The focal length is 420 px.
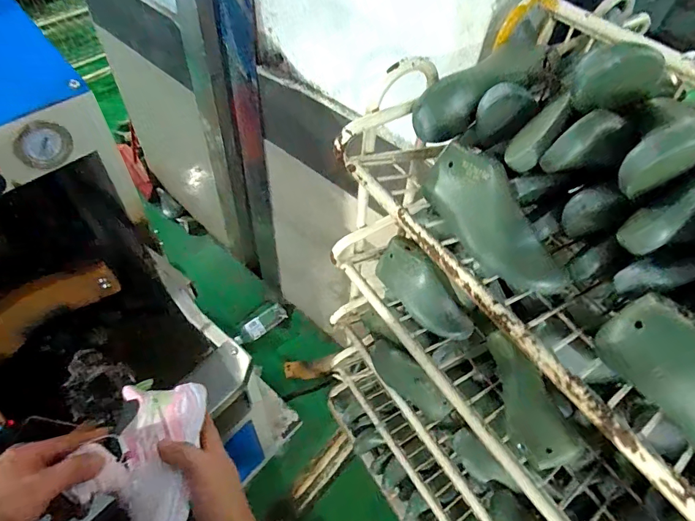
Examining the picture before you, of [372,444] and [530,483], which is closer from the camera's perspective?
[530,483]

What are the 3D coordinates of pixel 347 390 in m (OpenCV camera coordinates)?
(0.001, 0.363, 1.173)

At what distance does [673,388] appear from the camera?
340 millimetres

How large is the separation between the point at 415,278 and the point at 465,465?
0.345 metres

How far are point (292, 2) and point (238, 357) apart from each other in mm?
754

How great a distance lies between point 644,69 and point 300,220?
4.218ft

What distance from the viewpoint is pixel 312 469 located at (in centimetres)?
136.6

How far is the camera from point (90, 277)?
61.4cm

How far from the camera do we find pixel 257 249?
180.7 cm

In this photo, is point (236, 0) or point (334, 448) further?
point (334, 448)

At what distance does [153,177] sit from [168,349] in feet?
4.529

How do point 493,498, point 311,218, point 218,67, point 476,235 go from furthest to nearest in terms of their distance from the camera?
1. point 311,218
2. point 218,67
3. point 493,498
4. point 476,235

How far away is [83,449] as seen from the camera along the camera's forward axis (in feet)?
1.371

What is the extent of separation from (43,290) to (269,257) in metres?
1.217

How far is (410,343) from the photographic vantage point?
612 mm

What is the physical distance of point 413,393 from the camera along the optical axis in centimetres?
76.6

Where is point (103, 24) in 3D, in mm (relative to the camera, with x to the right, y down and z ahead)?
(-828, -801, 1428)

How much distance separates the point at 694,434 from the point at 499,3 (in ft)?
1.782

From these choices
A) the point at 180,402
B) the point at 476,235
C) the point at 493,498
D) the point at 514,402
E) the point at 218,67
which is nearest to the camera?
the point at 476,235

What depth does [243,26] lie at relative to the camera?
43.15 inches

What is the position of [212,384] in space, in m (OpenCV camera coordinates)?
(-0.227, 0.208, 0.705)

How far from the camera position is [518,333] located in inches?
15.23

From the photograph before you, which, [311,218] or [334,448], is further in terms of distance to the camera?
[311,218]
